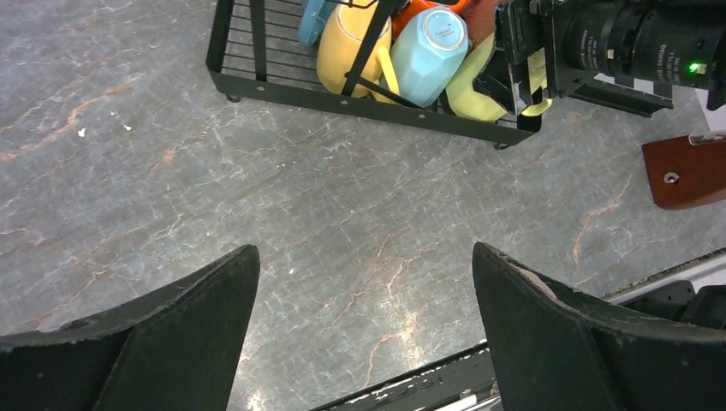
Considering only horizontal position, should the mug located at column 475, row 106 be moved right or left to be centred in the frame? left
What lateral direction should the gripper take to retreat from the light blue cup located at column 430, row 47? left
